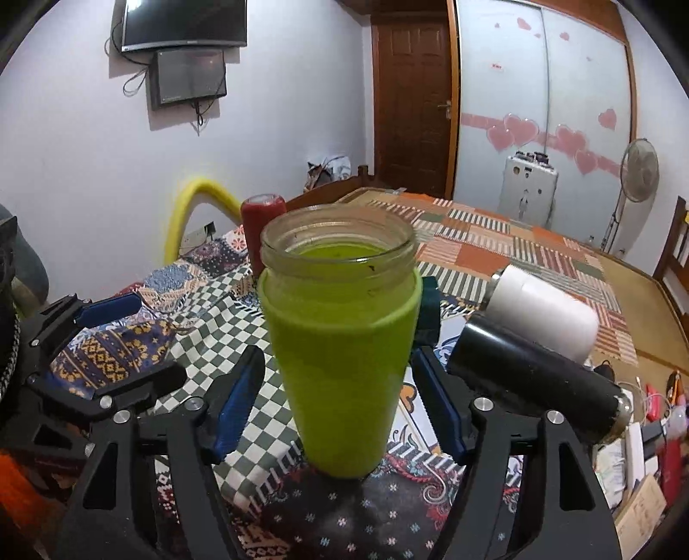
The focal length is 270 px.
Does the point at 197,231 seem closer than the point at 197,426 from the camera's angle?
No

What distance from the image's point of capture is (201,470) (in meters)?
0.047

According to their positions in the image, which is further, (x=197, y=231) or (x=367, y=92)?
(x=367, y=92)

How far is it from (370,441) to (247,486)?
0.114 meters

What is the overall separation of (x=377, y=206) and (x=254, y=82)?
1.062m

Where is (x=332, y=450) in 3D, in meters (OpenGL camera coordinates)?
(-0.002, -0.090, -0.126)

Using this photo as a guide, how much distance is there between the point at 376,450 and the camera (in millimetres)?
138

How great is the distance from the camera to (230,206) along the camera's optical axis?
4.384ft

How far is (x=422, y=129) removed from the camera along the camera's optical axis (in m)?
2.196

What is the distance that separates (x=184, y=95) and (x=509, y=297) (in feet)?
4.362

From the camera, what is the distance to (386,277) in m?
0.074

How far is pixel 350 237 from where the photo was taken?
0.091m

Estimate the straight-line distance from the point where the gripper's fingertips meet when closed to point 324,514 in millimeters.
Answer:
124

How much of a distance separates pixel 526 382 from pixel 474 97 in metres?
2.075

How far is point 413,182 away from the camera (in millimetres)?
2561

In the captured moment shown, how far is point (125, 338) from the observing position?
0.799 ft

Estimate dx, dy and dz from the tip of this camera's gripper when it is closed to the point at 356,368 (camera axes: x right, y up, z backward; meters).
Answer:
(0.005, 0.010, 0.045)

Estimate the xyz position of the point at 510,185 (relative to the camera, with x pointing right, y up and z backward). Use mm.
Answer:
(1085, 623, -1320)

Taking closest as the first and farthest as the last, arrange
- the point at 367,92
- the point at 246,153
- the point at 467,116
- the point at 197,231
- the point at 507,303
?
the point at 507,303 < the point at 197,231 < the point at 246,153 < the point at 467,116 < the point at 367,92

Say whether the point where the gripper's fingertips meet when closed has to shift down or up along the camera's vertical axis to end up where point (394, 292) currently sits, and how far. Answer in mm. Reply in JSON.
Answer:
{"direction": "up", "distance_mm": 34}

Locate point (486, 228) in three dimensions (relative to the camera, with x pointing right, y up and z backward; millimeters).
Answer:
(611, 232, -953)

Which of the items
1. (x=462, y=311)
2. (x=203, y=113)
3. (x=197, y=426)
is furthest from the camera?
(x=203, y=113)

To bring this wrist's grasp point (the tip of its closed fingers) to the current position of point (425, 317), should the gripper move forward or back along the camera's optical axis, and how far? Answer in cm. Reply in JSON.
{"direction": "forward", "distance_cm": 10.2}

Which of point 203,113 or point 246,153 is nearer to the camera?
point 203,113

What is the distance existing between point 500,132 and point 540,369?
201.0 cm

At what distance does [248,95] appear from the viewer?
1.174 meters

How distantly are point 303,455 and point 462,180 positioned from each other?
2.126 meters
